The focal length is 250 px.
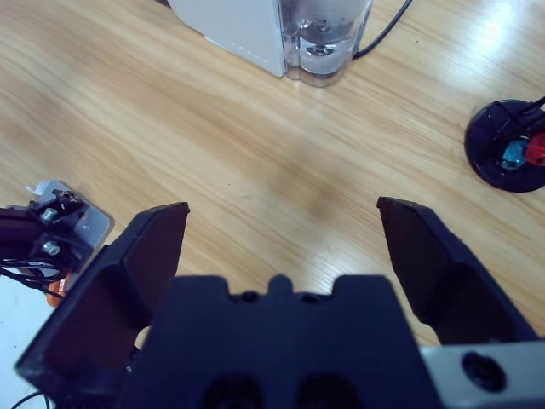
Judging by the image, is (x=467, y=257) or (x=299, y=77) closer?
(x=467, y=257)

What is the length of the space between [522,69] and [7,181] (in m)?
0.709

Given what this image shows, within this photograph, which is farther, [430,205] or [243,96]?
[243,96]

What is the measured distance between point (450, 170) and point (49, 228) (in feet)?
1.585

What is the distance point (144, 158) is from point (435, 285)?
35.7cm

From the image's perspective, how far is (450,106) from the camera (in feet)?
1.003

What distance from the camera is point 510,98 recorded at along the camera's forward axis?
300mm

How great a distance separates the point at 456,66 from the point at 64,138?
0.528m

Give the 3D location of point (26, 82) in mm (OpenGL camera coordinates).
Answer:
(-383, 203, -365)

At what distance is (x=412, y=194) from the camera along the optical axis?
29.9 centimetres

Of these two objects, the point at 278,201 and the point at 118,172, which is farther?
the point at 118,172

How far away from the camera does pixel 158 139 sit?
13.21 inches

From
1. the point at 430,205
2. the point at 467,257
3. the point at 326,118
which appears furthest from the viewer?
the point at 326,118

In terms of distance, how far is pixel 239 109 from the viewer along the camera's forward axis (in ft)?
1.082

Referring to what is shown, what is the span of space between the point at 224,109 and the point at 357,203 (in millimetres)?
209

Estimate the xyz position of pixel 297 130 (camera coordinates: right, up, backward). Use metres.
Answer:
(0.023, 0.108, -0.320)

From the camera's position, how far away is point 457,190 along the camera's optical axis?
0.295m

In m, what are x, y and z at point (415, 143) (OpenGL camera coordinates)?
(0.165, 0.088, -0.305)

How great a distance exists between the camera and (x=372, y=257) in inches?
11.66

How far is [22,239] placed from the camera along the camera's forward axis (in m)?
0.279

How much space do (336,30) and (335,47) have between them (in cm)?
2.3

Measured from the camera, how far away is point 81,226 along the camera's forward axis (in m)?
0.328

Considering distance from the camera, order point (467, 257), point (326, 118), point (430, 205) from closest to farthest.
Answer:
point (467, 257)
point (430, 205)
point (326, 118)
